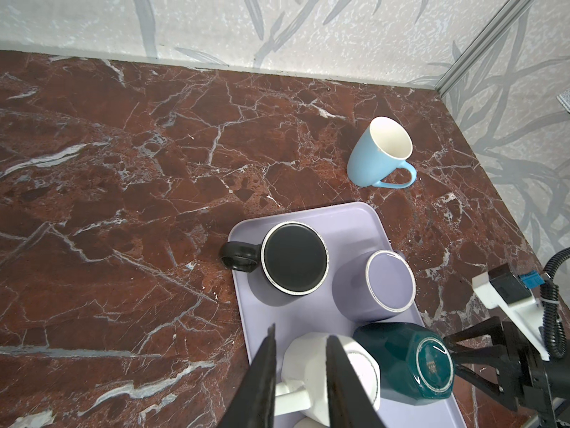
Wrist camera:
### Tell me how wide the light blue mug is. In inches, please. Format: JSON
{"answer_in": 3.8}

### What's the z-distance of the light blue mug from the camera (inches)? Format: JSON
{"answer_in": 16.1}

